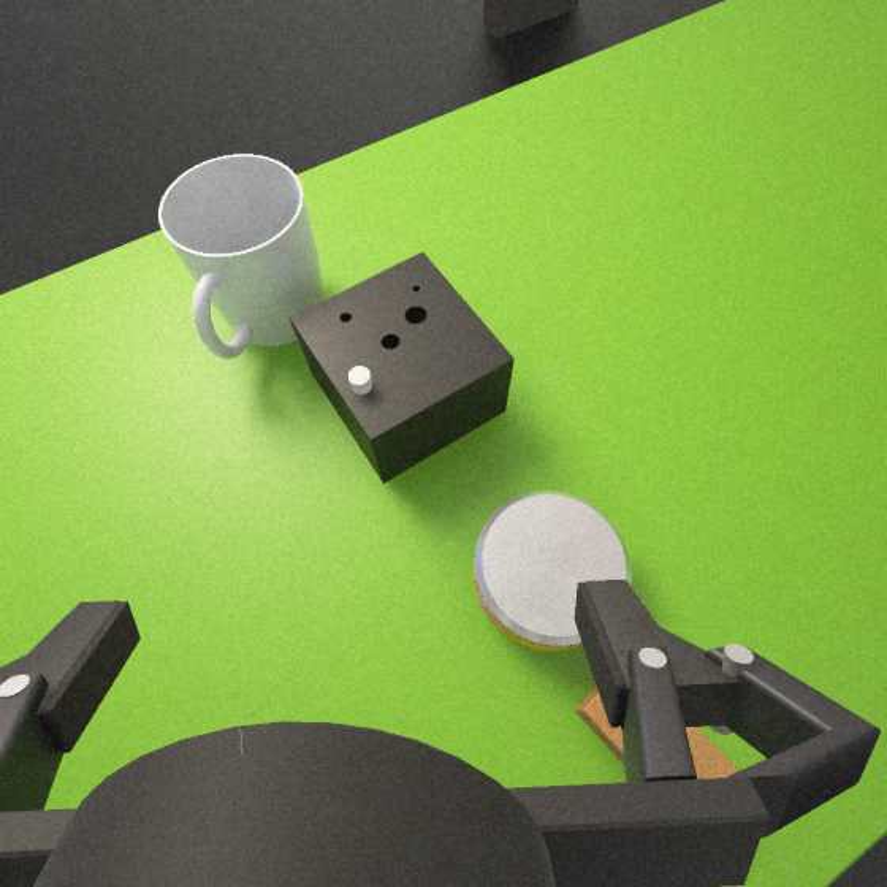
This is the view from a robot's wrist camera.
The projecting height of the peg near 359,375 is 11 millimeters.
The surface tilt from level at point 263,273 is 88°.
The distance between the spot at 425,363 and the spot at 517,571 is 127 millimeters.
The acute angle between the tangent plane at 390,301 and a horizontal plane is 0°.
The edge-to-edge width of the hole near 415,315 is 14 millimeters.
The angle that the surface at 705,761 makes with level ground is 0°.
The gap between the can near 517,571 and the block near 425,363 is 61 millimeters.
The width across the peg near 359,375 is 12 millimeters.
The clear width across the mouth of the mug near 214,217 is 83 millimeters.
